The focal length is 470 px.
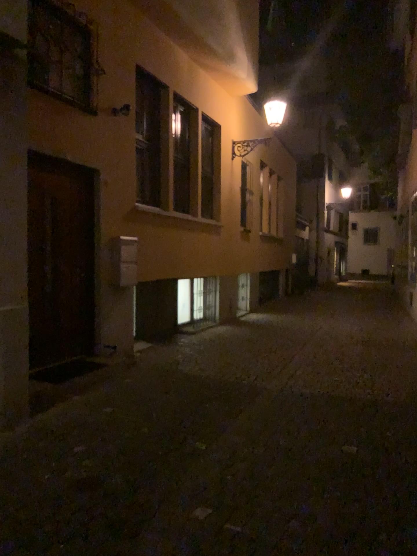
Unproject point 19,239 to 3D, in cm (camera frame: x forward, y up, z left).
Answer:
(391, 28, 158)

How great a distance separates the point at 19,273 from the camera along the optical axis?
12.9 ft

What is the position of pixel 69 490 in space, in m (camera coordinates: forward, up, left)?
(2.93, -1.38, 0.87)

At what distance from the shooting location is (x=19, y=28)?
12.7 feet

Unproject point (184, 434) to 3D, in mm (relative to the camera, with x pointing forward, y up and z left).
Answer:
(3887, -1355, 192)

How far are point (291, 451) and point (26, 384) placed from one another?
89.3 inches

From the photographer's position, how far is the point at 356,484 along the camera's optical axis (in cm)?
308

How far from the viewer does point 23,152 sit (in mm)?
3910

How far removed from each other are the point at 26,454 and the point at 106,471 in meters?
0.64

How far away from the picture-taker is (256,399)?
482cm

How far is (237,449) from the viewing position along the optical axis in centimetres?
363

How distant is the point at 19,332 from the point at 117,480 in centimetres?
153

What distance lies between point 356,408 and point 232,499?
82.6 inches

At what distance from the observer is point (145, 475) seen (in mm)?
3182

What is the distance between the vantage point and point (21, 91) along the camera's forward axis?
3.72 meters

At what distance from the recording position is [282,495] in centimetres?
295
